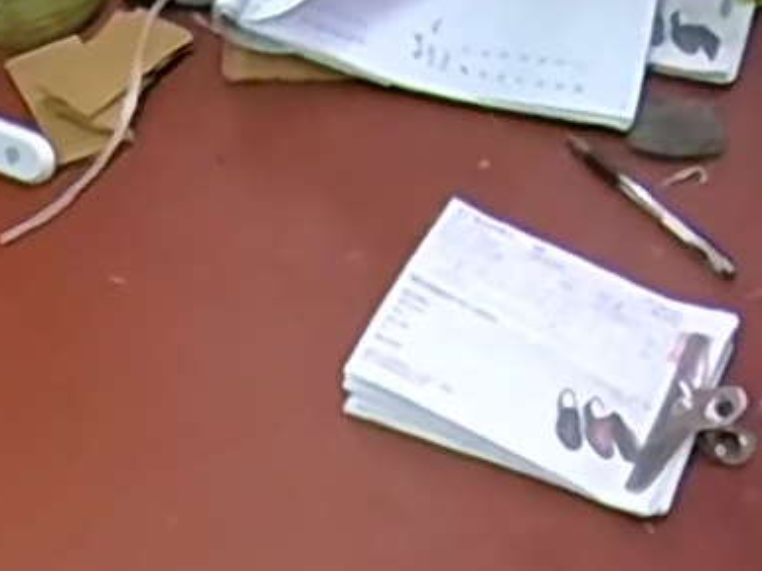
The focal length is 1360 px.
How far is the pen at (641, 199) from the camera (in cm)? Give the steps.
Opposite edges: (569, 138), (734, 276)
Real span across the view ≈ 14.7 cm
Apparent span = √((734 - 569)² + (276 - 138)²) = 215 px
Distance from the camera = focal length · real span / apparent span = 1360 · 14.7 / 215 = 93.0 cm
